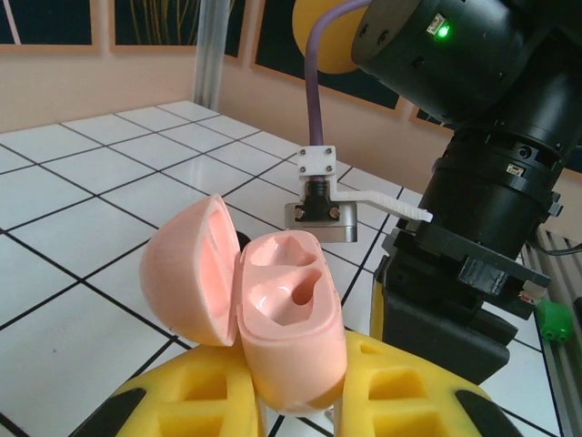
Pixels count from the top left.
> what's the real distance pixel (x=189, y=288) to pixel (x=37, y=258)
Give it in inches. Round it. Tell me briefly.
~13 in
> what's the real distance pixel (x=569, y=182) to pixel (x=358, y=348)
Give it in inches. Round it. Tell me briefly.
~28 in
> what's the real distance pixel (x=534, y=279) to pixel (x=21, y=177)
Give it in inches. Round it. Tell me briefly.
~19 in
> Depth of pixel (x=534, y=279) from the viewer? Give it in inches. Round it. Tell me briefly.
6 in.
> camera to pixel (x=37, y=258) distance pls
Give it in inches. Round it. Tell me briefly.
12 in, roughly.
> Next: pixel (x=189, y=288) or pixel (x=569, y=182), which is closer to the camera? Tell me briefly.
Pixel (x=189, y=288), by the look of it.
